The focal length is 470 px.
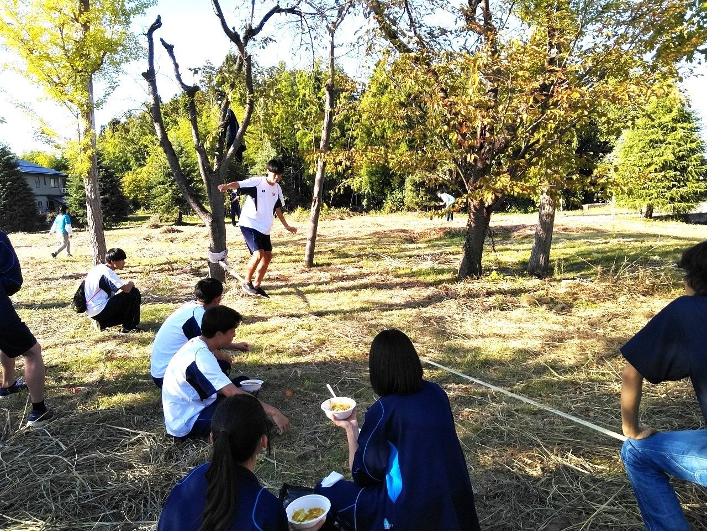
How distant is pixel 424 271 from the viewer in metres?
9.30

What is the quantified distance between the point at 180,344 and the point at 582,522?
3.07 meters

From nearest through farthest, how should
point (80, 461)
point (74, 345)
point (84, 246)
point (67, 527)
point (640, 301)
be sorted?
point (67, 527) → point (80, 461) → point (74, 345) → point (640, 301) → point (84, 246)

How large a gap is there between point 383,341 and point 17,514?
2510 mm

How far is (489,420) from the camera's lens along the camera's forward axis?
12.1 feet

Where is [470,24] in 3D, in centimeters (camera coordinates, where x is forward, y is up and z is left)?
(722, 369, -180)

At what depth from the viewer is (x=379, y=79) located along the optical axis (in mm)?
7840

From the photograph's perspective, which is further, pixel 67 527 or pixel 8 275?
pixel 8 275

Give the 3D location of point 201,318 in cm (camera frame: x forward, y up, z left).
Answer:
(379, -42, 122)

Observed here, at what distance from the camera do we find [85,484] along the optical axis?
3.03 metres

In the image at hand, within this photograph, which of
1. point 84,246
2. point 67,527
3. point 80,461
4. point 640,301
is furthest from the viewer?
point 84,246

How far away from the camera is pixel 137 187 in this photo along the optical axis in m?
36.7

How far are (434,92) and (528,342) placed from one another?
4049 mm

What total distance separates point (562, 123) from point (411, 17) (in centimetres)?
297

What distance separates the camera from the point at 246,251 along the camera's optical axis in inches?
500

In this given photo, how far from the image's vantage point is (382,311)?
6828 millimetres

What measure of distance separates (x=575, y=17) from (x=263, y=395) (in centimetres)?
707

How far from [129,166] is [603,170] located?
152 ft

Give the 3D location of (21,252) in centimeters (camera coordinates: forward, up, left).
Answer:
(1390, 38, 979)

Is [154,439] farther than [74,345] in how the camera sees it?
No

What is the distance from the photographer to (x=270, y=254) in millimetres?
7309

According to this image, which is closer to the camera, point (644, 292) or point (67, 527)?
point (67, 527)

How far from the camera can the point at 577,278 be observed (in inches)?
316
